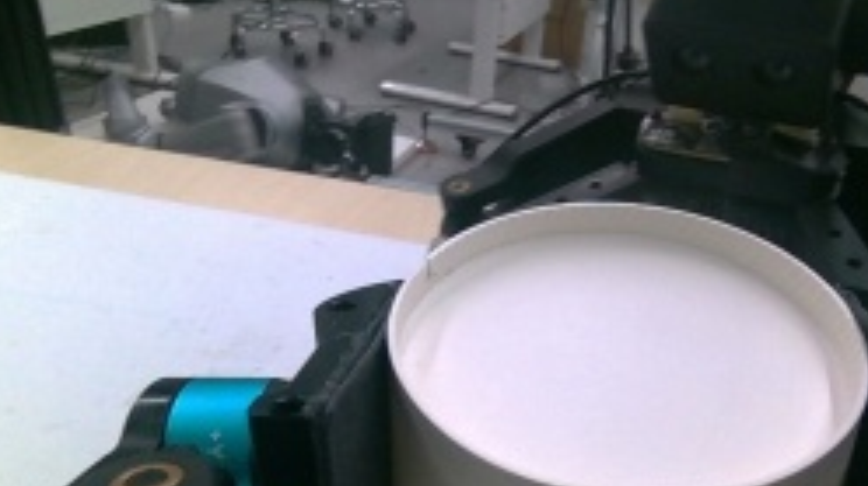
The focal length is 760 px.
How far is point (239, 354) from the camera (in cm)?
35.5
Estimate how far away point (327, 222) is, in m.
0.501
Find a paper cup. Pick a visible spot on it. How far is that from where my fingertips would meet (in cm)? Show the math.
Where the fingertips would meet: at (607, 381), depth ≈ 11.4 cm
Paper cup: at (631, 358), depth ≈ 9.2 cm
Forward = object depth − fingertip depth = 9.2 − 11.4 = -2.2 cm
Right of the fingertips ≈ 0.1 cm
Down from the fingertips ≈ -0.4 cm
Distance = √(forward² + right² + down²) = √((-2.2)² + 0.1² + (-0.4)²) = 2.2 cm
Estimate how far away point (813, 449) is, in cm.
8.1
